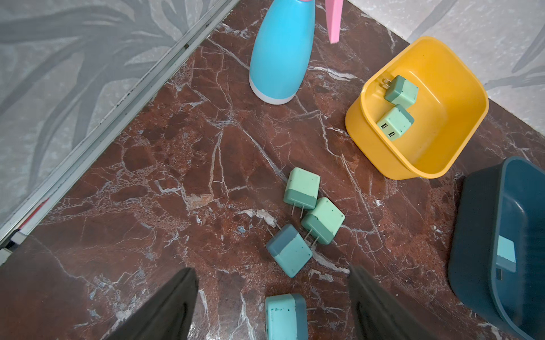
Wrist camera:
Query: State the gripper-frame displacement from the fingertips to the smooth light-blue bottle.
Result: right by 0.4 inches, up by 4.1 inches and forward by 7.9 inches
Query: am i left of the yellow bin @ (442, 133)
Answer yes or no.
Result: yes
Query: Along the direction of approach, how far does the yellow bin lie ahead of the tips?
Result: approximately 11.0 inches
